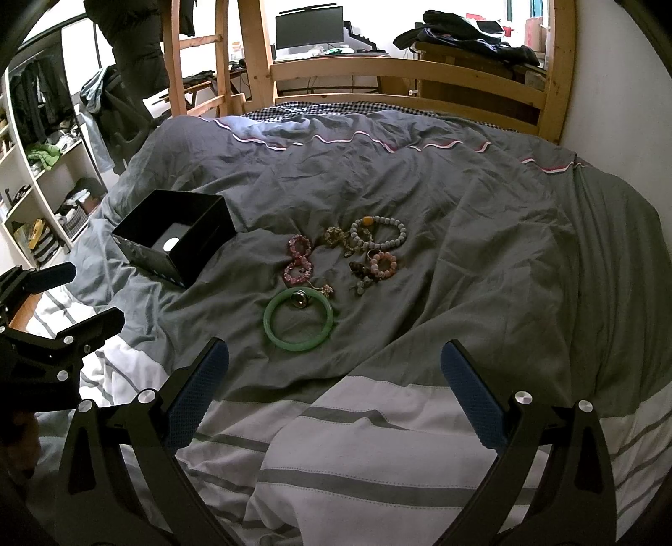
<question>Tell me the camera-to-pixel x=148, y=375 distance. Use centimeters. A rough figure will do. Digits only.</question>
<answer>21</answer>
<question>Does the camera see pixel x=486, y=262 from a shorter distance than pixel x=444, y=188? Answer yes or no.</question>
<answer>Yes.</answer>
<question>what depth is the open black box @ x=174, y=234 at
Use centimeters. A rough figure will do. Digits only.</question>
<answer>37</answer>
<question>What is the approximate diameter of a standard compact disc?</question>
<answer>About 12 centimetres</answer>
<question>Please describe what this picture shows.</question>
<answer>Black gripper jaws are positioned over a bed with grey and striped bedding, on which lie a box and several pieces of jewellery, with shelves and a monitor in the background.</answer>
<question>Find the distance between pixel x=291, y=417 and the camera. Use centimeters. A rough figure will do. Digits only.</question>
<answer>20</answer>
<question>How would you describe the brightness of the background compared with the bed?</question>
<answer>Brighter, partly overexposed</answer>
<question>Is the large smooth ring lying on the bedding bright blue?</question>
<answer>No, the large smooth ring on the bedding is green.</answer>
